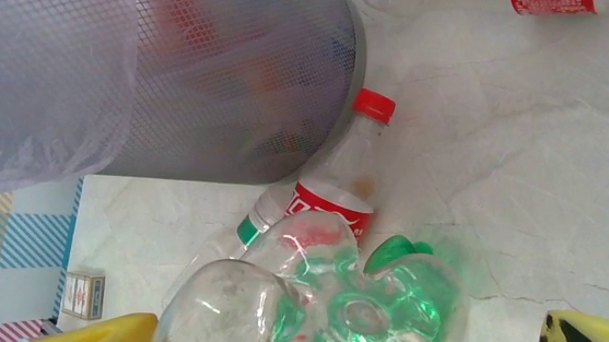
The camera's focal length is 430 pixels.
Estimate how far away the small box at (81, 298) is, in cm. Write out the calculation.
True size ≈ 6.3 cm
Opposite edges: (80, 318), (84, 271)
Size in the image = √((84 − 80)² + (318 − 271)²) = 47 px
Depth = focal length × true size ÷ size in the image = 430 × 6.3 ÷ 47 = 57.6 cm
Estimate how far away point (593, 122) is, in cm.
25.9
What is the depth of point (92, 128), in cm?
23.6
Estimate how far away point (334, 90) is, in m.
0.357
